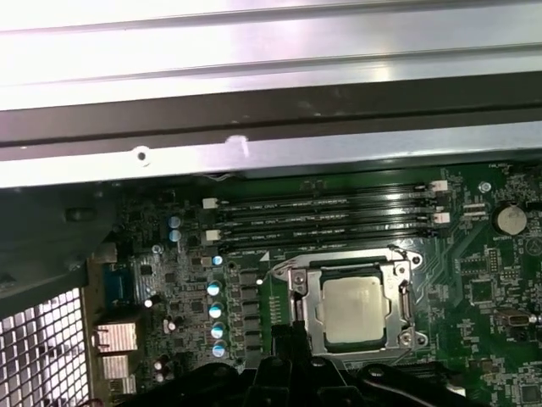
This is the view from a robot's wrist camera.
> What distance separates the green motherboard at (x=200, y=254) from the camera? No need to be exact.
About 23 cm
